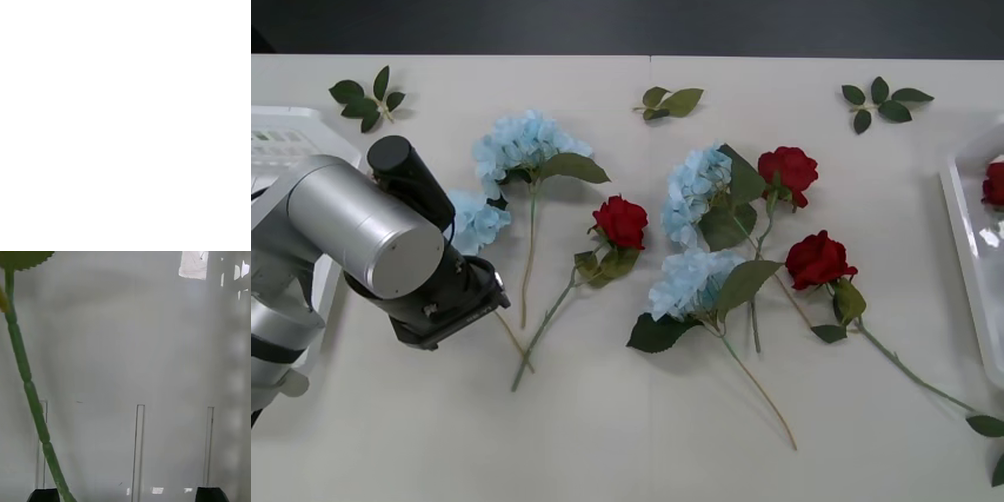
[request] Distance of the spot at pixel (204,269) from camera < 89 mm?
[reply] No.
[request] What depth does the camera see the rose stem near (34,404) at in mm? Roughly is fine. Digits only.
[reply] 148
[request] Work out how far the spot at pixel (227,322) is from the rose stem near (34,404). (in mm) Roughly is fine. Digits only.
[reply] 135
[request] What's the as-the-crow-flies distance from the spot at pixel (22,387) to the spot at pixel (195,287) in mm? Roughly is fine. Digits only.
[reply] 126
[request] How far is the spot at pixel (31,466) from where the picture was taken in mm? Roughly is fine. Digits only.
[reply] 145
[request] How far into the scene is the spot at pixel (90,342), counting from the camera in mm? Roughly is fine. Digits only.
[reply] 151
